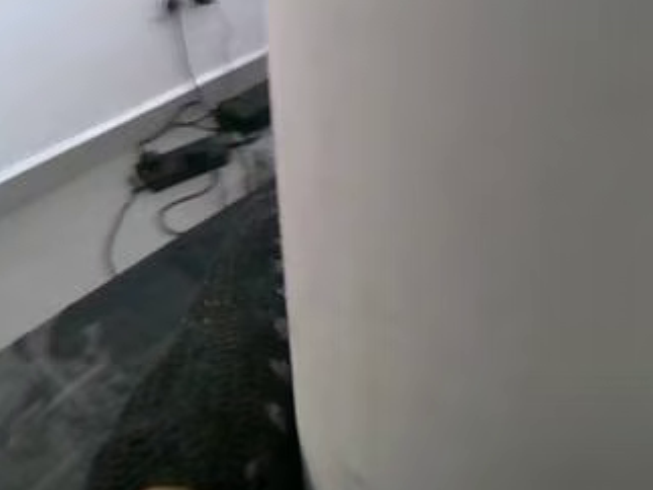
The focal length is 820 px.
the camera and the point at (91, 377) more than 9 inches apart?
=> yes
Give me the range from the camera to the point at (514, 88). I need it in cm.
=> The point at (514, 88) sits about 4.8 centimeters away.
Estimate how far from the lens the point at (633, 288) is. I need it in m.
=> The depth is 0.051 meters.
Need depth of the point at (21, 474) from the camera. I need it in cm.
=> The depth is 28.5 centimeters.
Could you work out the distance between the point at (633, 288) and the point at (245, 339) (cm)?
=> The distance is about 3.3 centimeters.
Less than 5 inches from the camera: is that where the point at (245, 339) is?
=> yes
